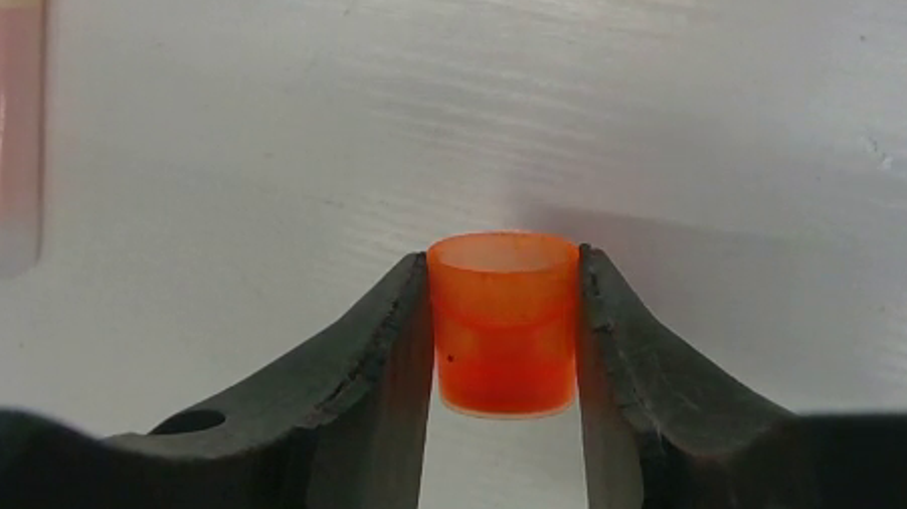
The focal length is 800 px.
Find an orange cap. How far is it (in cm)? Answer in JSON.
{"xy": [501, 286], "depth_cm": 12.9}
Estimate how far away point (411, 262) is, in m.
0.137
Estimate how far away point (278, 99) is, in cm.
18.7
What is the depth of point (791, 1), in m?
0.151
